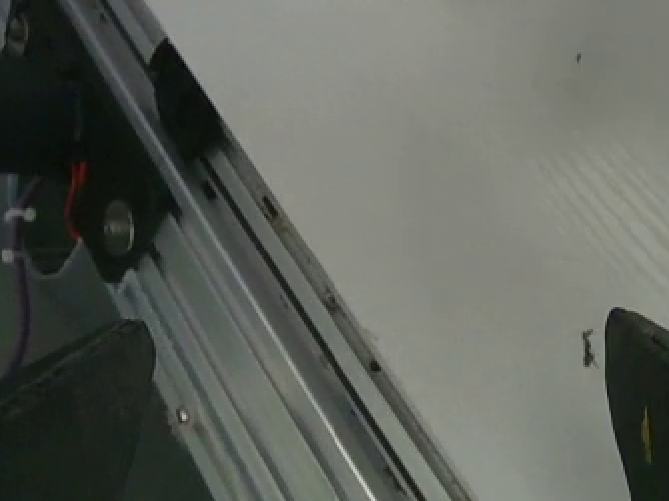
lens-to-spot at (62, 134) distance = 432 millimetres
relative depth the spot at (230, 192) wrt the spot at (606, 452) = 141 millimetres
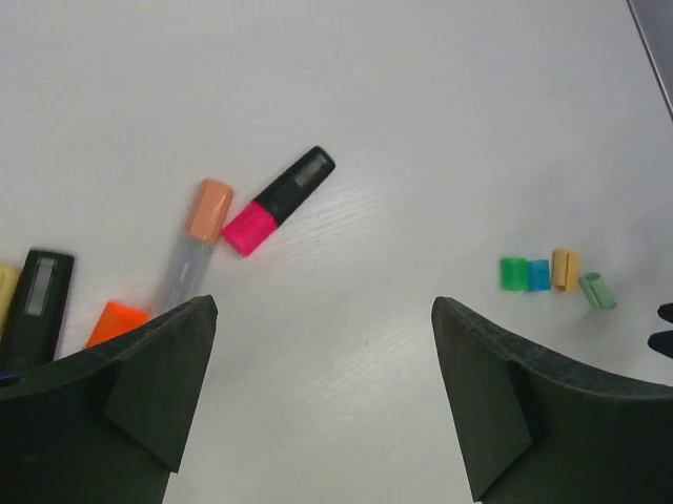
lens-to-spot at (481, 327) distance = 107 millimetres
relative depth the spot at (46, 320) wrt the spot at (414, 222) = -123 millimetres
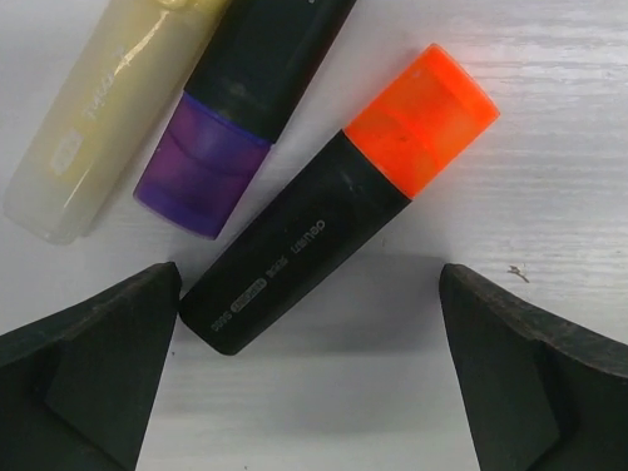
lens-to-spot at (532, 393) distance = 85 millimetres
